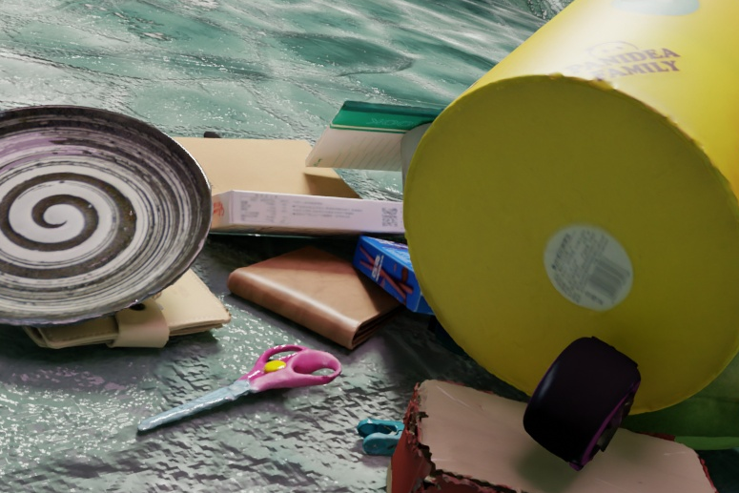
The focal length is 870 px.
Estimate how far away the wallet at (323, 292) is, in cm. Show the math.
Edge pixels: (237, 268), (372, 333)
Actual size ≈ 10.9 cm
Size in the image = sqrt((372 - 237)^2 + (333 - 268)^2) = 150 px
Distance from the camera = focal length * actual size / size in the image = 870 * 10.9 / 150 = 63.2 cm
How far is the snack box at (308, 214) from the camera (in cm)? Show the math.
Edge pixels: (212, 210), (402, 215)
Actual size ≈ 14.9 cm
Size in the image = sqrt((402 - 212)^2 + (215 - 210)^2) = 190 px
Distance from the camera = focal length * actual size / size in the image = 870 * 14.9 / 190 = 68.2 cm
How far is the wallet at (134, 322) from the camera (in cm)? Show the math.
Edge pixels: (43, 347), (210, 290)
Actual size ≈ 10.7 cm
Size in the image = sqrt((210 - 43)^2 + (347 - 290)^2) = 176 px
Distance from the camera = focal length * actual size / size in the image = 870 * 10.7 / 176 = 52.9 cm
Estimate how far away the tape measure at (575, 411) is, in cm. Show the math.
Edge pixels: (616, 349), (547, 451)
Actual size ≈ 5.7 cm
Size in the image = sqrt((616 - 547)^2 + (451 - 349)^2) = 123 px
Distance from the camera = focal length * actual size / size in the image = 870 * 5.7 / 123 = 40.3 cm
